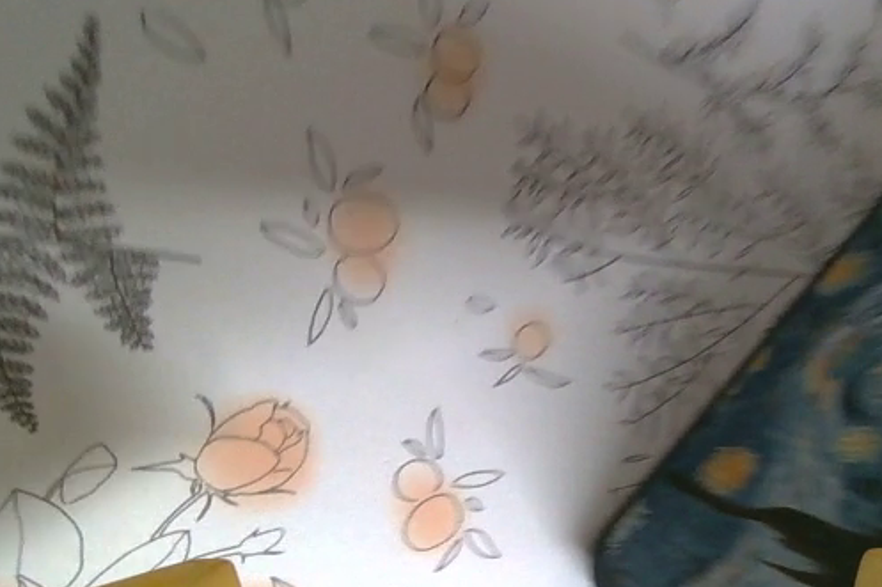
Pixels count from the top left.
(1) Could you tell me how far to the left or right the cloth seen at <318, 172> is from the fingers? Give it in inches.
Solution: Left: 1.6 in
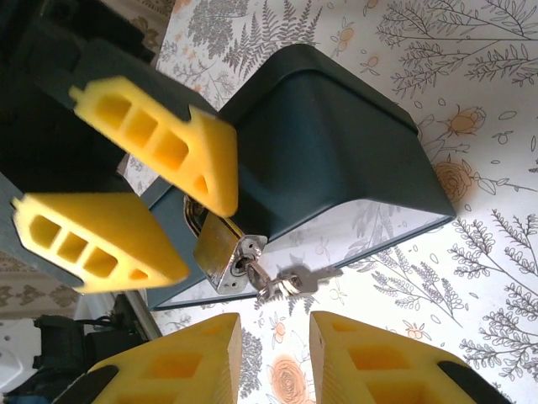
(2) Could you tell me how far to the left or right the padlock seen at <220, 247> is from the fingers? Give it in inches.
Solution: Left: 0.9 in
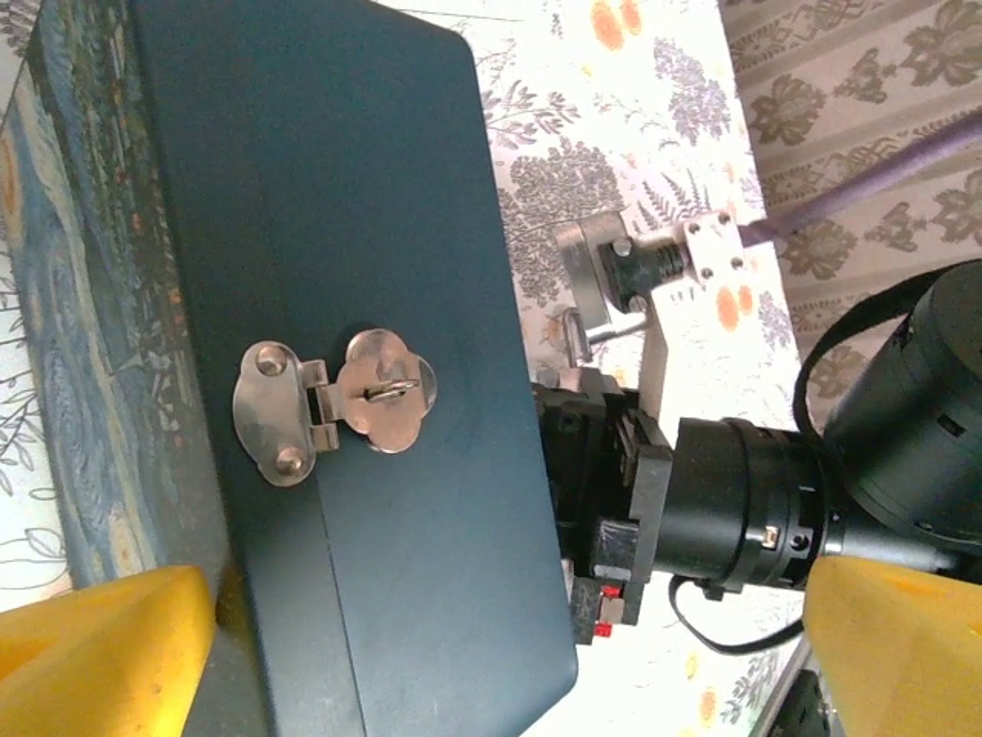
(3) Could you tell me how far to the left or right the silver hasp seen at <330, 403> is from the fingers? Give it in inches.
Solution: Left: 1.2 in
